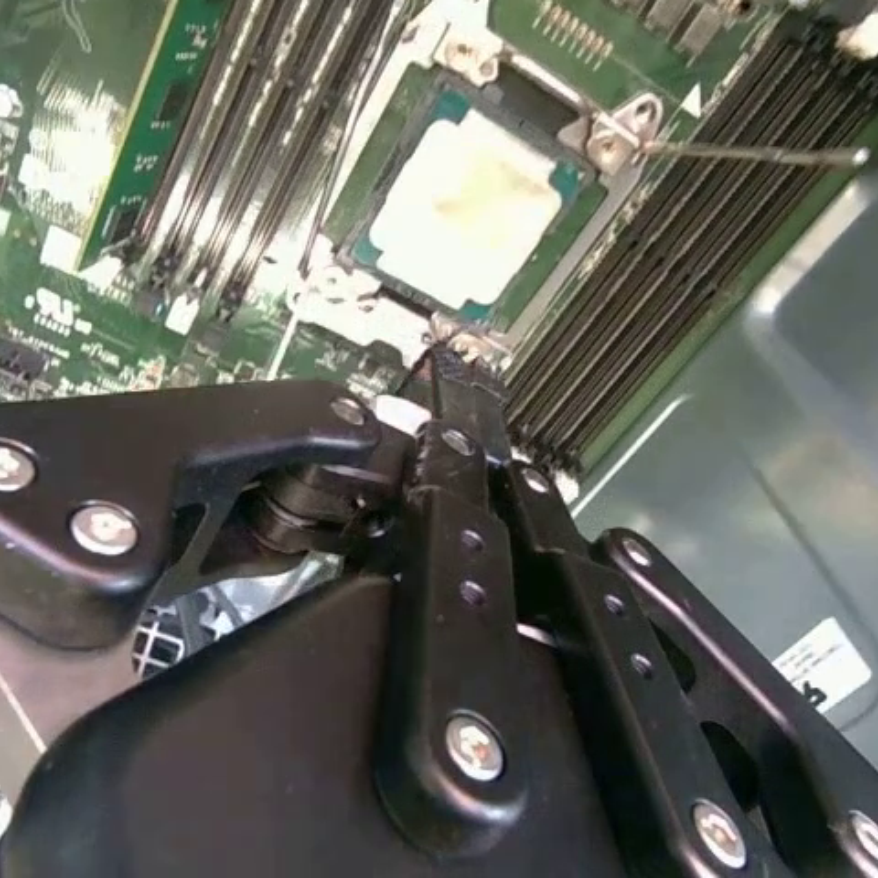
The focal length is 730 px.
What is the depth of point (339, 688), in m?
0.070
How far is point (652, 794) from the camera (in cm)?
6.6
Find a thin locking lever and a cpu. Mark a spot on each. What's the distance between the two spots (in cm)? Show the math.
Thin locking lever: at (750, 154), depth ≈ 19.6 cm
Cpu: at (465, 211), depth ≈ 19.9 cm
Difference across the image ≈ 7.9 cm
Depth difference = 19.9 - 19.6 = 0.3 cm
Straight-line distance = sqrt(difference across the image^2 + depth difference^2) = sqrt(7.9^2 + 0.3^2) = 7.9 cm
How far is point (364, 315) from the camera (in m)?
0.219
